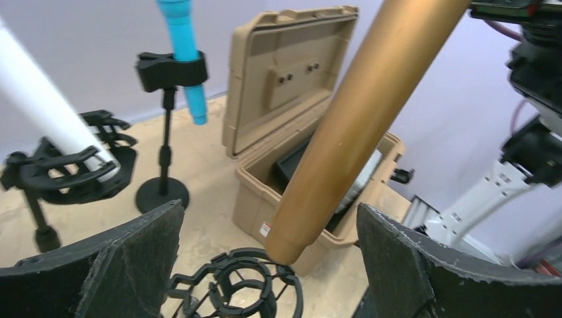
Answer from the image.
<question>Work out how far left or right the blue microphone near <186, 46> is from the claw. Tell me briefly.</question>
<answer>12.9 cm left or so.</answer>
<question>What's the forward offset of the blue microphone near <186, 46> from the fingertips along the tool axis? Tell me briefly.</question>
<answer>30.4 cm ahead.</answer>
